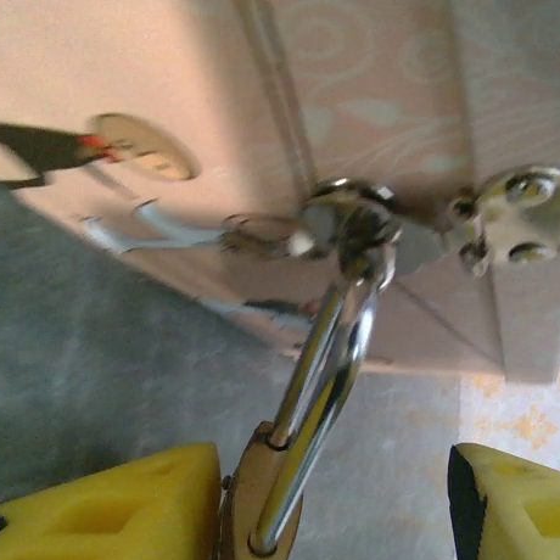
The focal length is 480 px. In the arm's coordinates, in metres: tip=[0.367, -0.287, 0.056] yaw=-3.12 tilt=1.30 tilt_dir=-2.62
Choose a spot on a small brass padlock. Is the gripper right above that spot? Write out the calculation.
Small brass padlock: pixel (255, 518)
Going straight down, the gripper lands at: (163, 452)
Gap right in the image ≈ -0.017 m, after correcting for the viewing angle (in raw pixels, the point is right of the landing spot)
Gap up in the image ≈ -0.004 m
Image right, in the arm's axes = (cos(yaw), sin(yaw)) = (cos(-3.12), sin(-3.12)) = (-1.000, -0.022)
Image up, in the arm's axes = (-sin(yaw), cos(yaw)) = (0.022, -1.000)
Move = gap right × image right + gap up × image up = -0.017 × (-1.000, -0.022) + (-0.004) × (0.022, -1.000) = (0.017, 0.004) m
New position = tip + move = (0.367, -0.287) + (0.017, 0.004) = (0.384, -0.283) m
Distance to move = √(0.017² + 0.004²) = 0.017 m
Lined up (within 0.02 m)? 0.017 < 0.02, so yes
